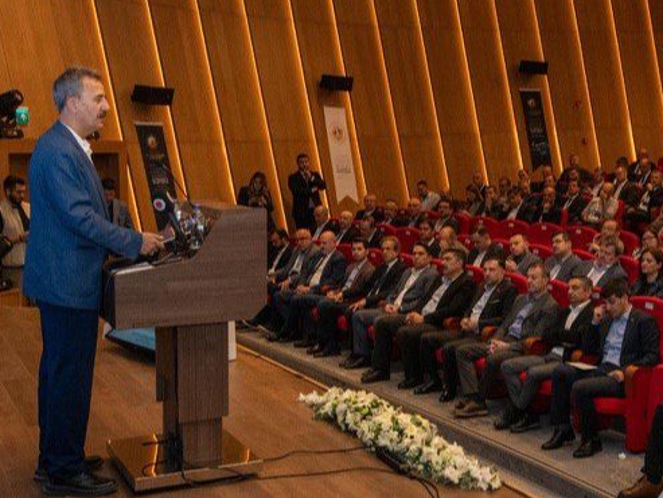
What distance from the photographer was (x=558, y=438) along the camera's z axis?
5.17m

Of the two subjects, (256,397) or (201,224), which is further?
(256,397)

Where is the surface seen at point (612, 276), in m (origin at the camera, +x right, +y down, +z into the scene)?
(1.63, 0.16, 6.10)

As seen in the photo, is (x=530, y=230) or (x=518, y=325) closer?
(x=518, y=325)

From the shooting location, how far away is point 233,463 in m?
4.20

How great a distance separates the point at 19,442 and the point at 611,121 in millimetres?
12683

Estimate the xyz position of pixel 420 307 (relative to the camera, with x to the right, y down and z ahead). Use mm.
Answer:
(586, 382, 7005)

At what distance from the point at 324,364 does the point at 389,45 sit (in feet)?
25.6

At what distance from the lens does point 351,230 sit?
32.8 feet

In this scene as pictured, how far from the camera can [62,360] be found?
3809mm

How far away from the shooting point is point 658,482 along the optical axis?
442 cm

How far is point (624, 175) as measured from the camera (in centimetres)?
1239

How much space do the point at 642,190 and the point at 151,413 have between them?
7.64 metres

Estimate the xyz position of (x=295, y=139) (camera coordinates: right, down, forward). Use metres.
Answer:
(-0.43, -1.35, 13.36)

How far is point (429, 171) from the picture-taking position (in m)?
14.5

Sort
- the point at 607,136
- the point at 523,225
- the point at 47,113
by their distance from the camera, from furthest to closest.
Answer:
the point at 607,136, the point at 47,113, the point at 523,225

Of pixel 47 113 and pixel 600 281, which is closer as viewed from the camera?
pixel 600 281

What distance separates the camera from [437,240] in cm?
784

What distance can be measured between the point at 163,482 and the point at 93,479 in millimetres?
247

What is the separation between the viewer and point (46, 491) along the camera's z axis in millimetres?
4035

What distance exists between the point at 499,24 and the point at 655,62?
9.30ft

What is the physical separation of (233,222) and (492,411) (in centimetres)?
260

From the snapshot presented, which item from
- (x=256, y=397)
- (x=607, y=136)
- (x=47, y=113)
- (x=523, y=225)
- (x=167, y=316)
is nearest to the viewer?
(x=167, y=316)
